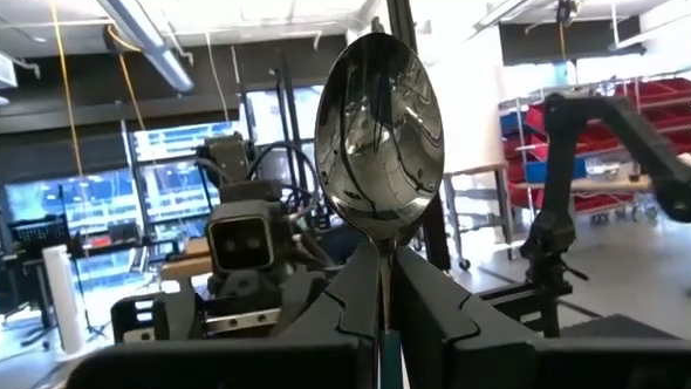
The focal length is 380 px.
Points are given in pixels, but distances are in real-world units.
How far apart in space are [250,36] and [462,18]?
2387mm

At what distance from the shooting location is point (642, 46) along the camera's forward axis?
486.6 centimetres

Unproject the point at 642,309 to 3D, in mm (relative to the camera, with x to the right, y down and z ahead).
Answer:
(1928, 749, 2397)

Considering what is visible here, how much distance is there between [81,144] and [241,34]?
2.135 metres

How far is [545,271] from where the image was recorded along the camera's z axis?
2.547 ft

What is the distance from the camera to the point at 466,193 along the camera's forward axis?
3.921m

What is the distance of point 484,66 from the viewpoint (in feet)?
13.213

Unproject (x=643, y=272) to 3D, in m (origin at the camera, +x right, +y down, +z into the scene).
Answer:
(2.367, 0.618, 2.935)

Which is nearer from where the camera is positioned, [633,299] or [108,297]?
[633,299]

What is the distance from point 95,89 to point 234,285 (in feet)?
16.007

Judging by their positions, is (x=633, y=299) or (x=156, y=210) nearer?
(x=633, y=299)

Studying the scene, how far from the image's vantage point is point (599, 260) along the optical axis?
334.0 cm

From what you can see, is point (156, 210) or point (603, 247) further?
point (156, 210)

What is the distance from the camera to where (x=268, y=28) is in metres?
4.361

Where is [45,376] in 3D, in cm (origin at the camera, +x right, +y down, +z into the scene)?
(-210.1, 127.5, 265.1)

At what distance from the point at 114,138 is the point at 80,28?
1.118m

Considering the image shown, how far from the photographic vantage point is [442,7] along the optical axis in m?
3.965

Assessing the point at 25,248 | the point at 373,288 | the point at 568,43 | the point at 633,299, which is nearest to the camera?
the point at 373,288

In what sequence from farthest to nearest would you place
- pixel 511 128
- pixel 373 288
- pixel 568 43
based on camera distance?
1. pixel 568 43
2. pixel 511 128
3. pixel 373 288

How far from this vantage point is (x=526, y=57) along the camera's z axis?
4871 millimetres

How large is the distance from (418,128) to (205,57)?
193.08 inches

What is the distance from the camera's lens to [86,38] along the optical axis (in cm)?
391.6

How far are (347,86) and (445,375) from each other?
8.8 cm
